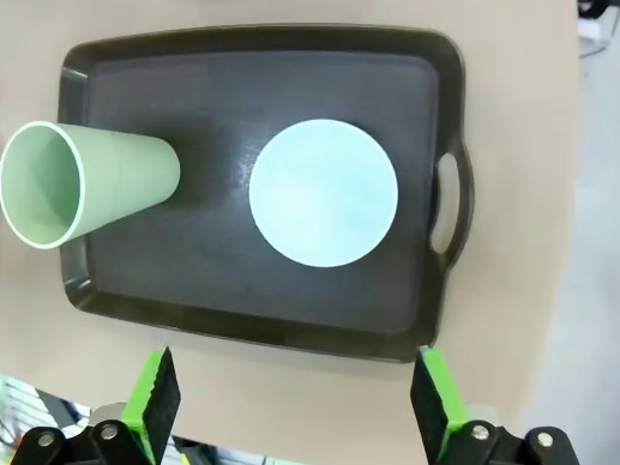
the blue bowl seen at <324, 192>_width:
11.3 centimeters
